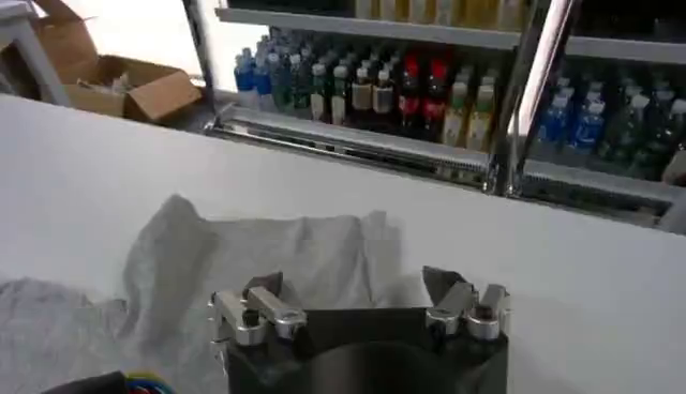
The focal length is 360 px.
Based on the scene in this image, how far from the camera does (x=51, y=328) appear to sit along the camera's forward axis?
0.676 ft

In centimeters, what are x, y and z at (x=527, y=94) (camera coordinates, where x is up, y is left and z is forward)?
(25.6, -42.5, 82.8)

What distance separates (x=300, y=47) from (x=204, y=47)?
0.309m

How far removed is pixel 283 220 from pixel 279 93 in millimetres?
1006

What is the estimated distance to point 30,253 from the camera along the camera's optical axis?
252 mm

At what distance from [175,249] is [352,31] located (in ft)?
2.957

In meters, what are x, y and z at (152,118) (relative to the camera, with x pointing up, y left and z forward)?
(0.447, 1.016, 1.844)

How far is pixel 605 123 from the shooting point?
2.932ft

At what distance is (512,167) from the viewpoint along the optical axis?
96.2 cm

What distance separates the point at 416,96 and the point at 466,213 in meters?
0.815

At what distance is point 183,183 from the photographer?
0.310 metres

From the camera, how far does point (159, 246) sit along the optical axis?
0.797 feet

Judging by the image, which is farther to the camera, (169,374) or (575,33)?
(575,33)

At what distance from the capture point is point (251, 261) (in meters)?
0.242

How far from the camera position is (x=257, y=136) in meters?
1.252

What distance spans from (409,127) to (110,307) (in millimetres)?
984

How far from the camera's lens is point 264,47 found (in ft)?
4.086

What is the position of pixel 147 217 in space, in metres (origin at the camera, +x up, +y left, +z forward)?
(-0.011, 0.157, 0.278)

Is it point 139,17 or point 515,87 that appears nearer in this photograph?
point 515,87

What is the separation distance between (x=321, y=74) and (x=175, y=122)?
49.08 inches

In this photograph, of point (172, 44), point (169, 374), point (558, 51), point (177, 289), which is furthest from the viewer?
point (172, 44)

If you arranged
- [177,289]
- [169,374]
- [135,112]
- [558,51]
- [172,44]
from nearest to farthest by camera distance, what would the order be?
[169,374] → [177,289] → [558,51] → [135,112] → [172,44]

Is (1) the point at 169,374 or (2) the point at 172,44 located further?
(2) the point at 172,44
